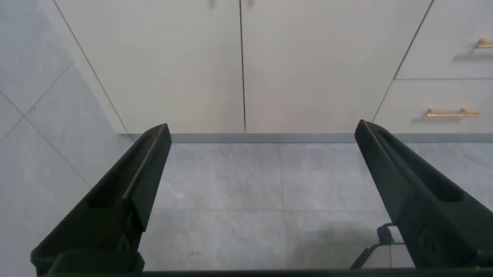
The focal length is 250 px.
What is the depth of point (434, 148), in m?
1.002
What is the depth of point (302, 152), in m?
1.012
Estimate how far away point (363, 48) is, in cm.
65.0
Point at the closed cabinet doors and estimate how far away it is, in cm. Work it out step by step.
Pixel: (309, 62)
Endpoints: (243, 66), (398, 66)
Apparent size = 398 - 243 = 155 px
Real size: about 42.6 cm
Depth = focal length * real size / apparent size = 250 * 42.6 / 155 = 68.7 cm
